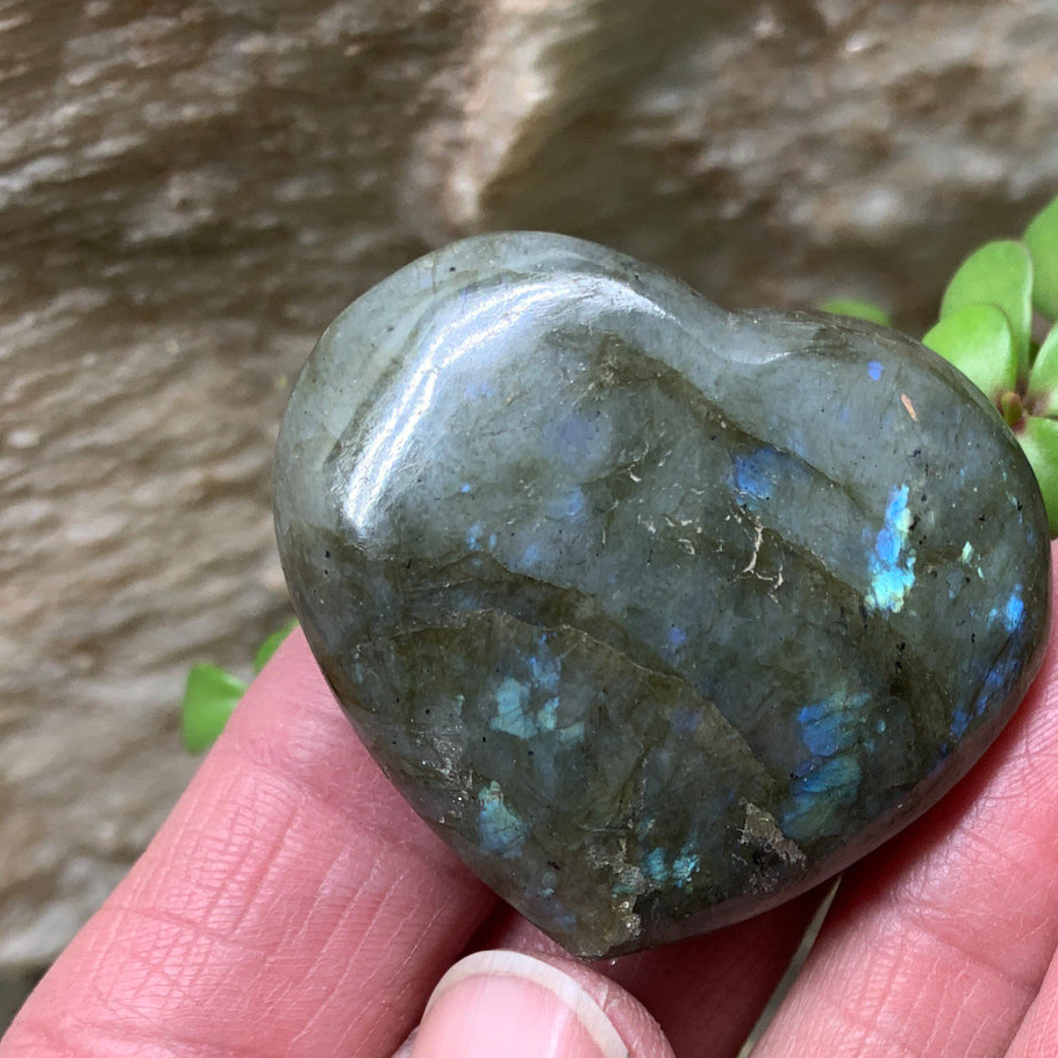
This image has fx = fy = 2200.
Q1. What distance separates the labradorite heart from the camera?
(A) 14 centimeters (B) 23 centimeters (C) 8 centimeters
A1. A

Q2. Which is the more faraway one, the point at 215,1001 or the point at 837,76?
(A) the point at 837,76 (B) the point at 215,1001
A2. A

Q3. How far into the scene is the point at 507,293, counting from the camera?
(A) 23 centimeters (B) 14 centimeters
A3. B

